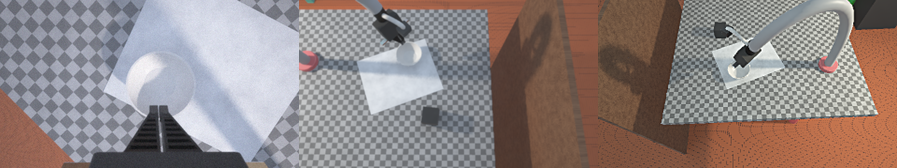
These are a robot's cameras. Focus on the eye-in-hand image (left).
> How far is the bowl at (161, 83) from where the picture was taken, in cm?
I'd say 25.2 centimeters.
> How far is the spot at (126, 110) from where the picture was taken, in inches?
I'd say 10.5 inches.
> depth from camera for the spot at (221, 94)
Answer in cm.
25.3 centimeters, roughly.
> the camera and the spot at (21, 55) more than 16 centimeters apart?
Yes
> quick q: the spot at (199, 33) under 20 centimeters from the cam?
No
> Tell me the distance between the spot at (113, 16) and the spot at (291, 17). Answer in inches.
Somewhere around 11.9 inches.
